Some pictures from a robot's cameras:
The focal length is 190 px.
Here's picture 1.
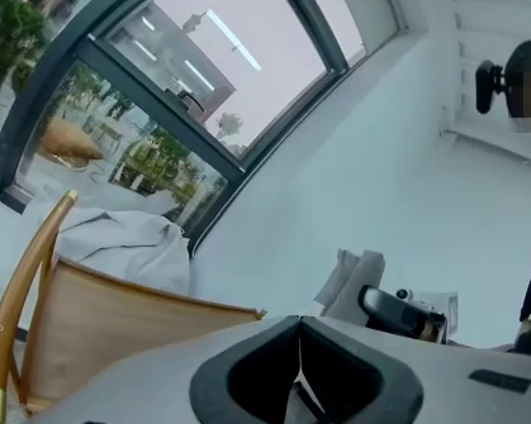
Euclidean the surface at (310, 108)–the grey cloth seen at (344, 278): 92.7 centimeters
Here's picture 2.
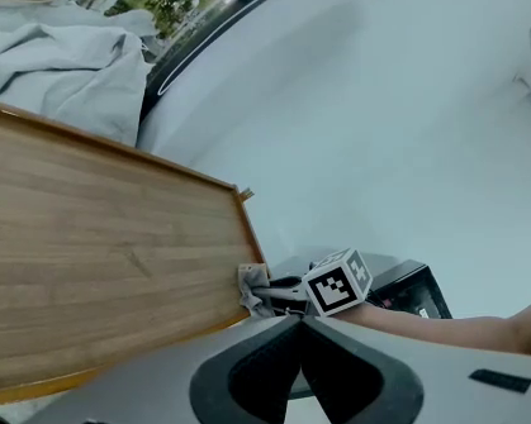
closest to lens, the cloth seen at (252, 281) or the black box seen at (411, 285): the cloth
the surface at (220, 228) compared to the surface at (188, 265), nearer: the surface at (188, 265)
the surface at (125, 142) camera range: 39.2 centimeters
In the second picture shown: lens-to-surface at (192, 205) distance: 34.9 centimeters
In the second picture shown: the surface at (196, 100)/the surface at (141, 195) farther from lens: the surface at (196, 100)
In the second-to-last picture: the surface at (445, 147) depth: 125.5 centimeters
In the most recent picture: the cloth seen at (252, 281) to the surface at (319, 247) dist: 83.4 centimeters
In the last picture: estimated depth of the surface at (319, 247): 108.7 centimeters
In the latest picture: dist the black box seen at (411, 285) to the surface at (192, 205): 82.0 centimeters
